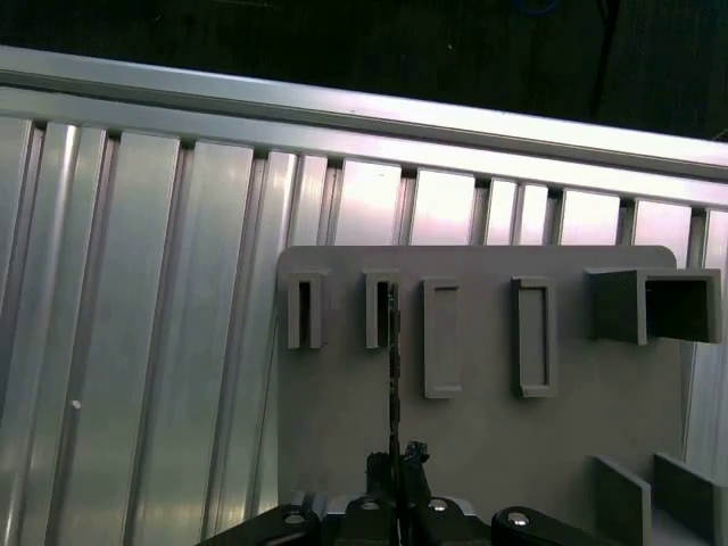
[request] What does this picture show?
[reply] A black gripper reaches over a flat grey plate with raised slots and holders, which rests on a shiny grooved metal surface.
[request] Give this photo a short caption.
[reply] Grey slotted fixture on metal surface
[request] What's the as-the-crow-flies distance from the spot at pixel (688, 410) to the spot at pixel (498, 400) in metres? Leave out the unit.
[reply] 0.105
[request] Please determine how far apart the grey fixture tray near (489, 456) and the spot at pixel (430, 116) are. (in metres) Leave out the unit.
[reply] 0.178
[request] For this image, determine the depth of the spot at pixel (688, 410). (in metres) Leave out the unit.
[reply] 0.237
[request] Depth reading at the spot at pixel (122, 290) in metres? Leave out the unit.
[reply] 0.231
